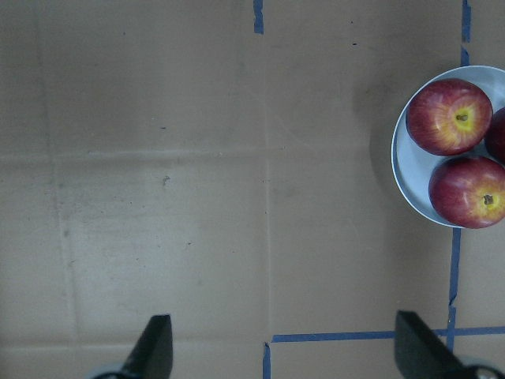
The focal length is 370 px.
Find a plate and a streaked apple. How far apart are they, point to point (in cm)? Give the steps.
Plate: pixel (413, 163), depth ≈ 41.9 cm
Streaked apple: pixel (450, 114), depth ≈ 35.2 cm
Difference in the image plane ≈ 4.4 cm
Depth difference = 41.9 - 35.2 = 6.7 cm
Distance = sqrt(difference in the image plane^2 + depth difference^2) = sqrt(4.4^2 + 6.7^2) = 8.0 cm
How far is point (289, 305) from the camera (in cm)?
45.5
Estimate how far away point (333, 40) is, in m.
0.407
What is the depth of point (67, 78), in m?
0.412
